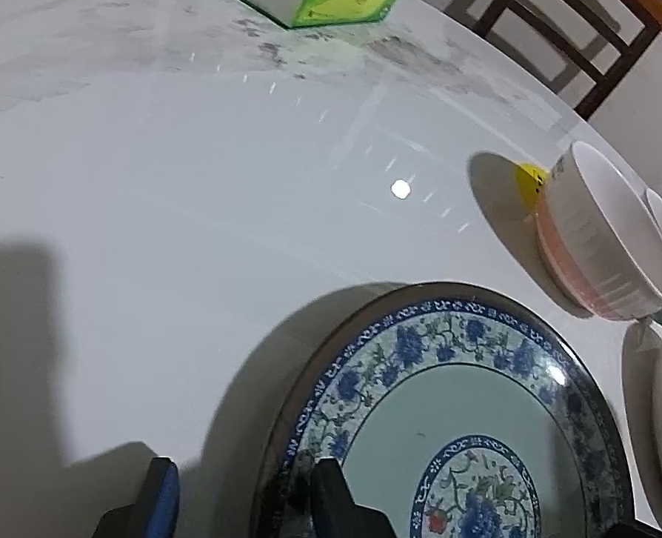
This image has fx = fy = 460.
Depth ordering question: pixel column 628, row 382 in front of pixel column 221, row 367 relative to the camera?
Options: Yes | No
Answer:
No
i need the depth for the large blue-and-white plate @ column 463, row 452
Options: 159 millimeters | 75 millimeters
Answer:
159 millimeters
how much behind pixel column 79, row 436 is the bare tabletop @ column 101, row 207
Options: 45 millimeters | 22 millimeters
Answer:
45 millimeters
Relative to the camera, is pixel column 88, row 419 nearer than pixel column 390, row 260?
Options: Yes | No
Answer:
Yes
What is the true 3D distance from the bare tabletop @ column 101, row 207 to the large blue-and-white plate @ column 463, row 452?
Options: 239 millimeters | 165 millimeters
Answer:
165 millimeters
